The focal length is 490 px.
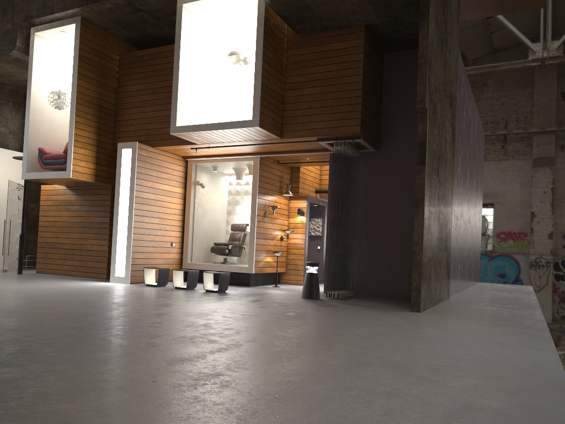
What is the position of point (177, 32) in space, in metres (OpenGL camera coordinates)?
(-2.08, 4.04, -9.67)

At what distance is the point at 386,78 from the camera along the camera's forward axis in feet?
33.3

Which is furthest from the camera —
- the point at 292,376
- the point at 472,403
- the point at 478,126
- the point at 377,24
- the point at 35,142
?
the point at 478,126

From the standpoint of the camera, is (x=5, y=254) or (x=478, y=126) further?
(x=478, y=126)

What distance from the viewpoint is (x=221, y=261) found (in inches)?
526

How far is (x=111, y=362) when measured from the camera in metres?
3.56

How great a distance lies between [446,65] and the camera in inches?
369

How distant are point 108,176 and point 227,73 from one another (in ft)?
12.0

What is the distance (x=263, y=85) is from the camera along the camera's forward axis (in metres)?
8.88

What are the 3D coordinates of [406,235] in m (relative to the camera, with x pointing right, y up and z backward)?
(2.49, 0.02, -9.82)

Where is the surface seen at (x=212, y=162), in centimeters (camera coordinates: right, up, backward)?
(-169, 180, -1181)

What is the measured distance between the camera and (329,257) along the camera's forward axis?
9315mm

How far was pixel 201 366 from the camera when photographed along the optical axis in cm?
355

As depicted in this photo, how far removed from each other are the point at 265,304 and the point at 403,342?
3242mm

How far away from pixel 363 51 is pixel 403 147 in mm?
2107

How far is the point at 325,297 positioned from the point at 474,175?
8.84 metres

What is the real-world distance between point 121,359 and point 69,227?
9393mm

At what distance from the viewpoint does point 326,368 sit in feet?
12.1

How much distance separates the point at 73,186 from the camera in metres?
12.1

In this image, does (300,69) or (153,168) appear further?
(153,168)

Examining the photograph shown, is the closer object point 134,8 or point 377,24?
point 377,24

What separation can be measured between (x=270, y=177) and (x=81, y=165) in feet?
14.0

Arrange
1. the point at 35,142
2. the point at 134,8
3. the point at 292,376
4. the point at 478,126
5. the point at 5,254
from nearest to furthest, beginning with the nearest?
the point at 292,376, the point at 134,8, the point at 35,142, the point at 5,254, the point at 478,126
